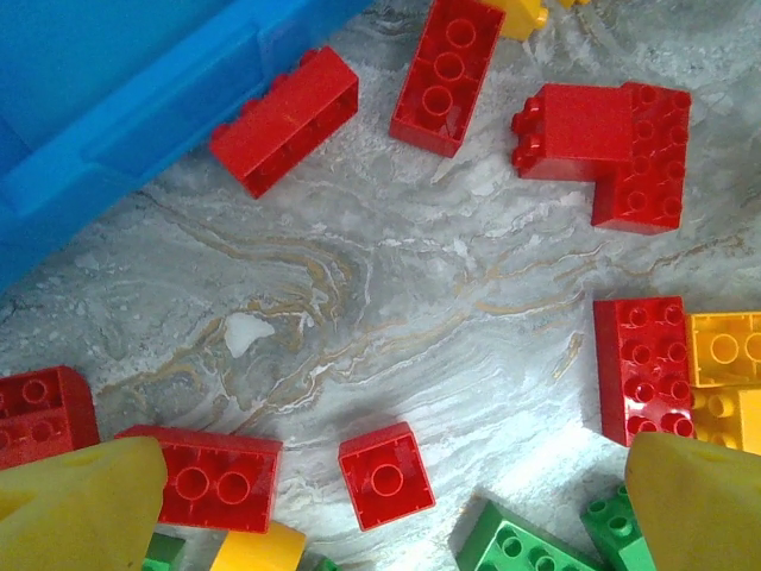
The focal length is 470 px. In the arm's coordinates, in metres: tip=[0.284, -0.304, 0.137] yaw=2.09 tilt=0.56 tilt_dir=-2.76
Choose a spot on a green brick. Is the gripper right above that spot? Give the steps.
Green brick: pixel (609, 520)
Where the gripper would land: (372, 392)
Offset right in the picture ≈ 0.102 m
Offset up in the picture ≈ -0.055 m
Picture right, in the arm's axes = (cos(yaw), sin(yaw)) = (cos(2.09), sin(2.09)) = (-0.496, 0.868)
Picture up, in the arm's axes = (-sin(yaw), cos(yaw)) = (-0.868, -0.496)
Move = offset right * picture right + offset up * picture up = 0.102 * (-0.496, 0.868) + (-0.055) * (-0.868, -0.496) = (-0.003, 0.116) m
Target = tip + move = (0.284, -0.304) + (-0.003, 0.116) = (0.281, -0.188) m
Length of the move = sqrt((-0.003)^2 + 0.116^2) = 0.116 m
Lined up (within 0.02 m)? 0.116 >= 0.02, so no
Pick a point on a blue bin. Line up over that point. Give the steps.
Blue bin: pixel (101, 139)
Where the gripper would land: (372, 392)
Offset right in the picture ≈ -0.092 m
Offset up in the picture ≈ 0.091 m
Picture right, in the arm's axes = (cos(yaw), sin(yaw)) = (cos(2.09), sin(2.09)) = (-0.496, 0.868)
Picture up, in the arm's axes = (-sin(yaw), cos(yaw)) = (-0.868, -0.496)
Move = offset right * picture right + offset up * picture up = -0.092 * (-0.496, 0.868) + 0.091 * (-0.868, -0.496) = (-0.033, -0.125) m
Target = tip + move = (0.284, -0.304) + (-0.033, -0.125) = (0.251, -0.429) m
Length of the move = sqrt((-0.033)^2 + (-0.125)^2) = 0.129 m
Lined up before moving (within 0.02 m)? 0.129 >= 0.02, so no
